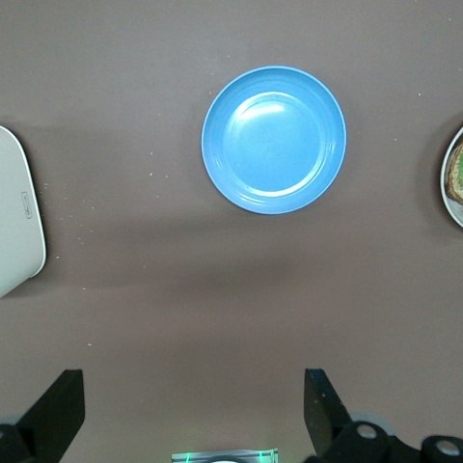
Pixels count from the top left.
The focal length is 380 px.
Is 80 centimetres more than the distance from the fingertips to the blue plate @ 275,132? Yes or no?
Yes.
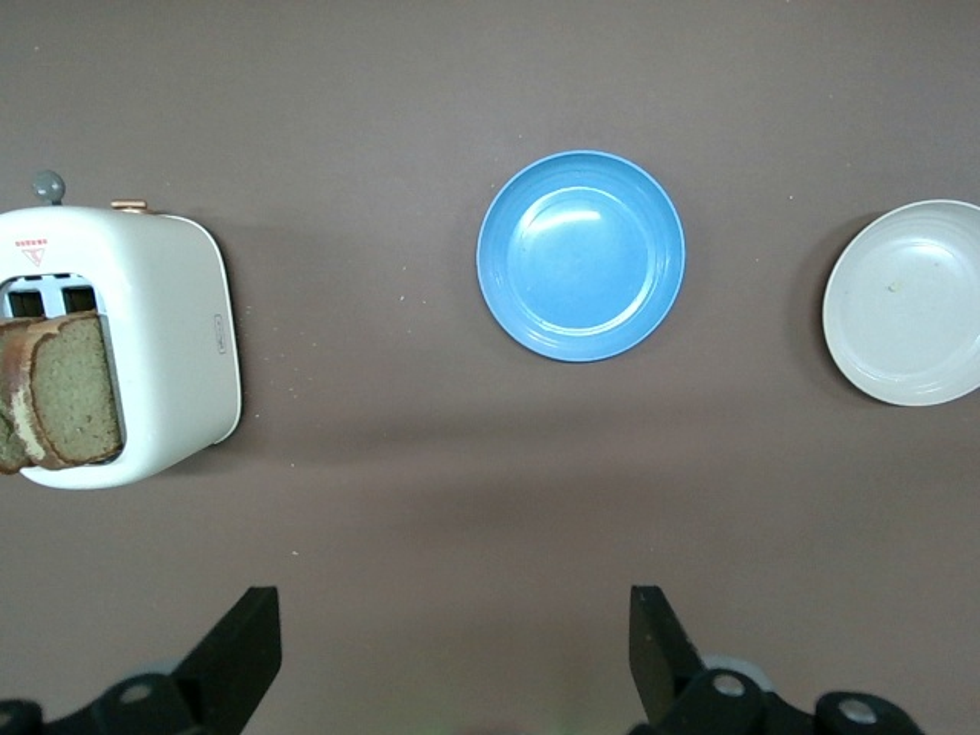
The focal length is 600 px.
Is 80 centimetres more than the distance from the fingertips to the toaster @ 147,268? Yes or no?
Yes.
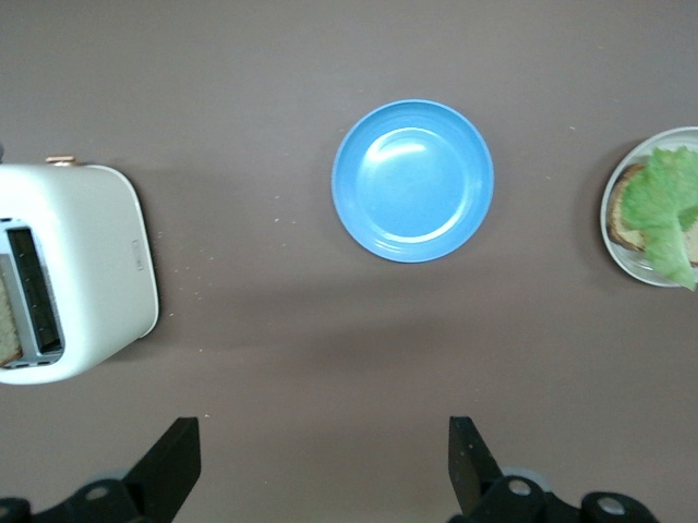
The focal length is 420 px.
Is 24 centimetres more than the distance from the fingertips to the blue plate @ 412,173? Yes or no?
No.
